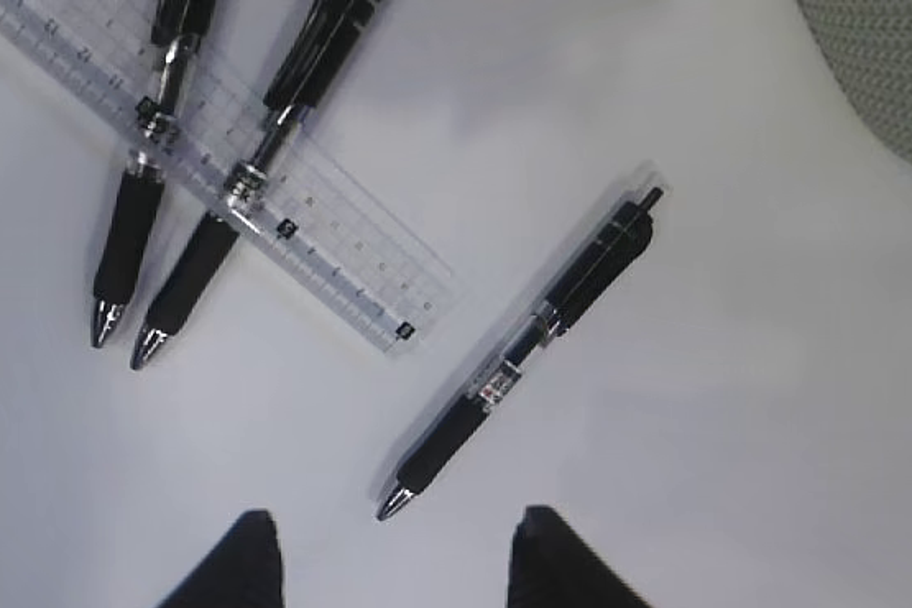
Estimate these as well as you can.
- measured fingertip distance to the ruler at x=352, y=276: 14.8 cm
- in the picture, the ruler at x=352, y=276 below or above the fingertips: above
